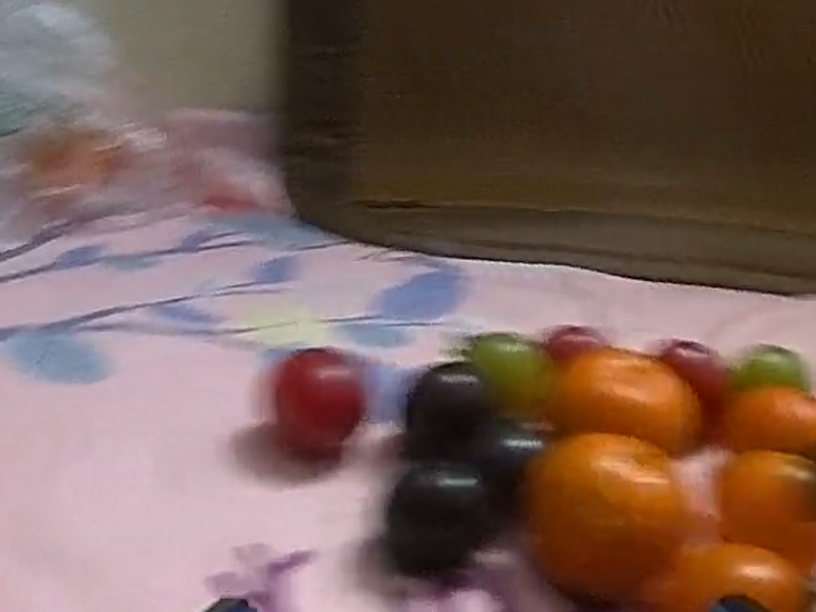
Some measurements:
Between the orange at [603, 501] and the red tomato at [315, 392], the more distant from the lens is the red tomato.
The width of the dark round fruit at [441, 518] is 0.026 m.
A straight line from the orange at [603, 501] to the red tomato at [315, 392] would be 0.083 m long.
